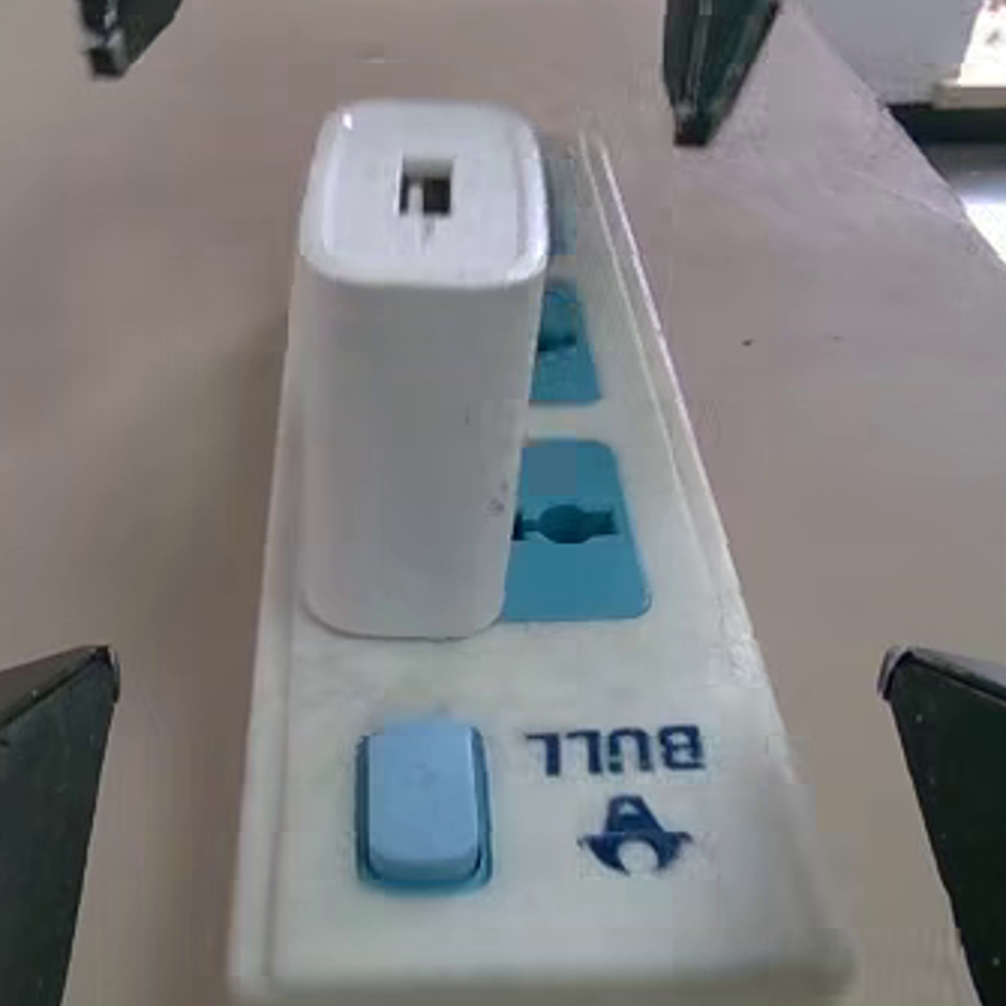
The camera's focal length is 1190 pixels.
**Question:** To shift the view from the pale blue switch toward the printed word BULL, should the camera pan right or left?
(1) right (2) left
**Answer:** 1

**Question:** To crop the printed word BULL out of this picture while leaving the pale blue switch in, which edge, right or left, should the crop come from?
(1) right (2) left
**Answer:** 1

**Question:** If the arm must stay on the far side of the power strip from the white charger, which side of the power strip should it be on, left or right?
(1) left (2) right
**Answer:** 2

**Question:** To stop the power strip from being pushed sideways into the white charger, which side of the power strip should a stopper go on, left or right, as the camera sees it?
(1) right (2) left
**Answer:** 2

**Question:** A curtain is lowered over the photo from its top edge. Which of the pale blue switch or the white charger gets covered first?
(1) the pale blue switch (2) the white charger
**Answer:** 2

